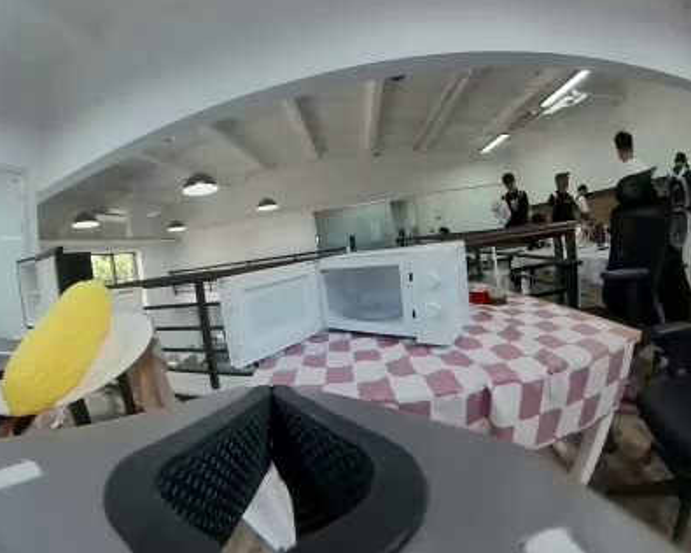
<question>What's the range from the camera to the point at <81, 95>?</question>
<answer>53.7in</answer>
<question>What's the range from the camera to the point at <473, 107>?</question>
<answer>166.4in</answer>
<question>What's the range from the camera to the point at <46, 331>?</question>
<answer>4.4in</answer>
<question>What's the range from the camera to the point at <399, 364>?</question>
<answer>25.2in</answer>
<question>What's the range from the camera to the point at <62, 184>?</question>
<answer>62.6in</answer>
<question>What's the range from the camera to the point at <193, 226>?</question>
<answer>190.3in</answer>
